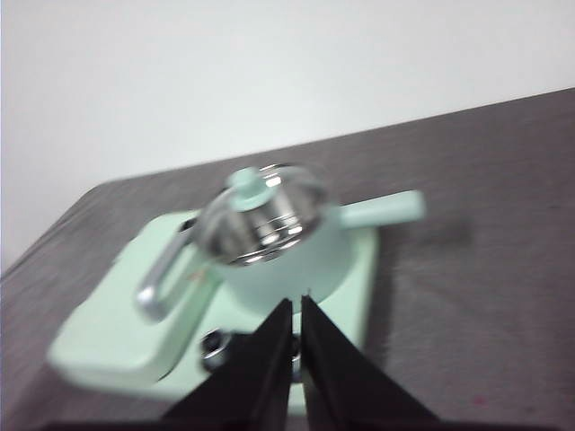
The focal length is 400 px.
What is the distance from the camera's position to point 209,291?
18.87 inches

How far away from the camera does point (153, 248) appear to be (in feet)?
1.828

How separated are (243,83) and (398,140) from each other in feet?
1.060

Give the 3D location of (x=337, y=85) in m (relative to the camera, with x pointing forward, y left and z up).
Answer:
(0.756, -0.079, 0.240)

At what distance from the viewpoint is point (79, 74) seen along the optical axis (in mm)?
887

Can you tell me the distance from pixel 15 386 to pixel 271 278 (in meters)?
0.452

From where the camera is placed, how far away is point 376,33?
0.680 m

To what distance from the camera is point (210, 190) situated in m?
0.832

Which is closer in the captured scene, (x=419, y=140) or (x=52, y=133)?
(x=419, y=140)

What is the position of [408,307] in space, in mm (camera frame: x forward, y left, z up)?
(439, -123, -101)

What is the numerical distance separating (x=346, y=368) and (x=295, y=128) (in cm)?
78.6

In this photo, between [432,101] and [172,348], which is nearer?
[172,348]

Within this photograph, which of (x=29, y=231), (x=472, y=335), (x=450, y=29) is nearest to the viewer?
(x=472, y=335)

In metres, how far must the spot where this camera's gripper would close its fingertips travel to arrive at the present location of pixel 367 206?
0.295

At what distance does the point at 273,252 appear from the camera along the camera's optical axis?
371 millimetres

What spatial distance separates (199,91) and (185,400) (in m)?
0.838

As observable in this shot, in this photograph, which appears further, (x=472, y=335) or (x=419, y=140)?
(x=419, y=140)

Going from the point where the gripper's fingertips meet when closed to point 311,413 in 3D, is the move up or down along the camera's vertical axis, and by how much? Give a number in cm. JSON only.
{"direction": "down", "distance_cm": 2.2}

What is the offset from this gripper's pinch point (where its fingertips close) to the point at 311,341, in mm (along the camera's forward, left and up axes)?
(-26, -3, -1)

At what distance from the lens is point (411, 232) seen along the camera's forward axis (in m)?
0.527

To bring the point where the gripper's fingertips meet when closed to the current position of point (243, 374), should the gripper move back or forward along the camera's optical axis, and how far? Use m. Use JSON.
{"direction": "back", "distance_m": 0.044}

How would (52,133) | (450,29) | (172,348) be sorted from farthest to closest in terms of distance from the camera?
1. (52,133)
2. (450,29)
3. (172,348)

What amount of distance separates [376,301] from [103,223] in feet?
2.212

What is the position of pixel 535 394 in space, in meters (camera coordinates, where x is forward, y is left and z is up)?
(0.330, -0.196, -0.147)

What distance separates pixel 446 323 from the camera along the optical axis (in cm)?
40.8

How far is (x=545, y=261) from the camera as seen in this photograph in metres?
0.422
